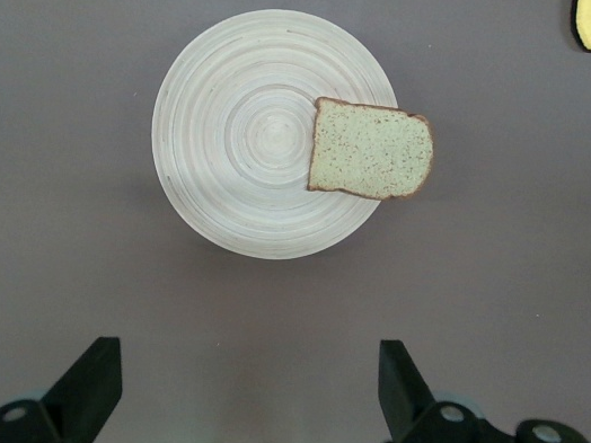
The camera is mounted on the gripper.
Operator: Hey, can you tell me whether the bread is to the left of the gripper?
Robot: no
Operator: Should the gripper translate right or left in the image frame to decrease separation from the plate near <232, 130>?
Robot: left
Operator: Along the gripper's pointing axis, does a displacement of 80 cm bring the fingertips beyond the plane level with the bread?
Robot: yes
